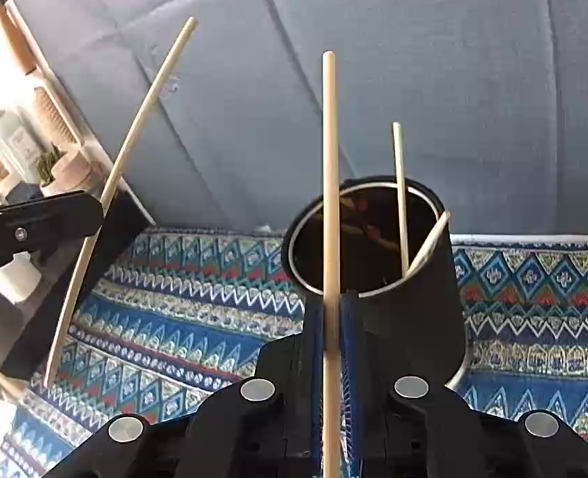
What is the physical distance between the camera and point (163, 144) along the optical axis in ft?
1.679

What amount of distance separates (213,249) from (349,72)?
0.329m

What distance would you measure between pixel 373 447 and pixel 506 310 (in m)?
0.336

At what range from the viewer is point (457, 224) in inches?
16.37

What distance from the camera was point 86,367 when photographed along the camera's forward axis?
50.7 centimetres

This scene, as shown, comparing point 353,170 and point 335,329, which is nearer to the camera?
point 335,329

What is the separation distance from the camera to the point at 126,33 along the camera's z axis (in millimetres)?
391

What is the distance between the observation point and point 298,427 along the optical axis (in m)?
0.076

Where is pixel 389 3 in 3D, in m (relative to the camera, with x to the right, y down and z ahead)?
(0.067, -0.169, 0.266)

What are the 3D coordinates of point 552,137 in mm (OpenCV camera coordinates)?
(208, -78, 290)

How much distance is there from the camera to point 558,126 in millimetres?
280

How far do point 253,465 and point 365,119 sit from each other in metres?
0.331

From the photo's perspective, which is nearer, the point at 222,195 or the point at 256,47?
the point at 256,47

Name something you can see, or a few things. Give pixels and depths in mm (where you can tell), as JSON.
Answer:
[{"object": "wooden chopstick", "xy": [329, 170]}, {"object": "cup", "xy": [379, 266], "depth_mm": 331}]

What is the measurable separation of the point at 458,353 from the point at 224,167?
1.084ft

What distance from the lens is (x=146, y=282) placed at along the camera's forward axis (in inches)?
22.89

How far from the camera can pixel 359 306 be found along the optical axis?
11.5cm

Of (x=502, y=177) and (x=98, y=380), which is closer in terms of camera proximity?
(x=502, y=177)
